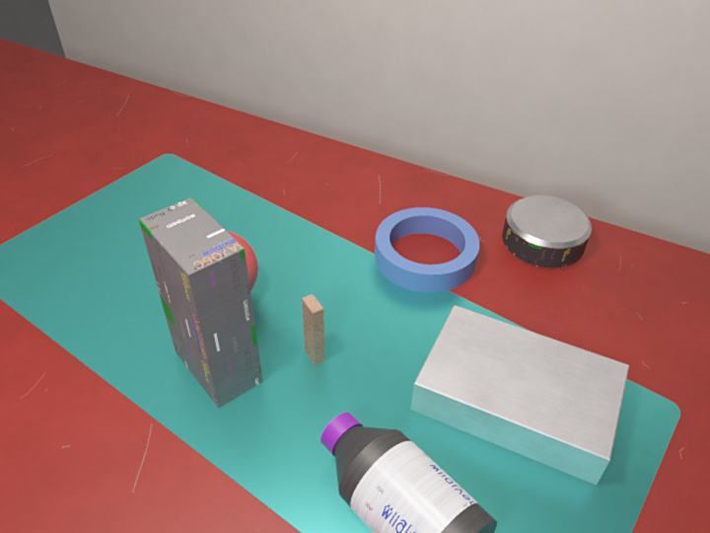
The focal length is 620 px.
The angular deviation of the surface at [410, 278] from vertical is 0 degrees.
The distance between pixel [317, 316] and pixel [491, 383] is 14.5 centimetres.
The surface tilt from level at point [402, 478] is 8 degrees.
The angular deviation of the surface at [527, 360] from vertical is 90 degrees.
